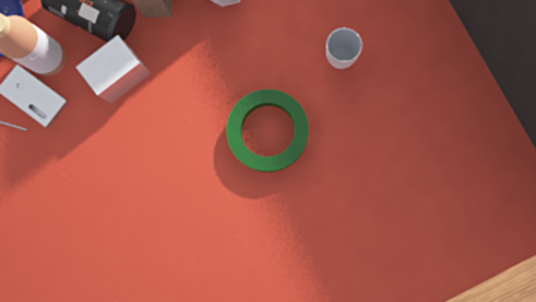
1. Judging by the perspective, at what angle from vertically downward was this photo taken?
7°
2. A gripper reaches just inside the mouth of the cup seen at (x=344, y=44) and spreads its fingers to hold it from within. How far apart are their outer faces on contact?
4.5 centimetres
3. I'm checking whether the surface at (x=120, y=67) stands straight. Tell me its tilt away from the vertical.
89°
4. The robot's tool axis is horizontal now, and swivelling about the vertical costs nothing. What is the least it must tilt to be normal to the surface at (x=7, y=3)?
89°
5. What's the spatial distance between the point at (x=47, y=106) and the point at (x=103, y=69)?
11.2 centimetres
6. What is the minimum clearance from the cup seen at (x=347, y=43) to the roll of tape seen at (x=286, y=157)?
7.2 centimetres
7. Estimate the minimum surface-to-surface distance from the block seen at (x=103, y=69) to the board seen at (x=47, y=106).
4.6 centimetres
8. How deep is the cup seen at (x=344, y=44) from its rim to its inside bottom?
6.0 centimetres
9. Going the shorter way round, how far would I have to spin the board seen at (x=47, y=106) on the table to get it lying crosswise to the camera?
36°
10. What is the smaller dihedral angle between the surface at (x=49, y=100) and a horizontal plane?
0°
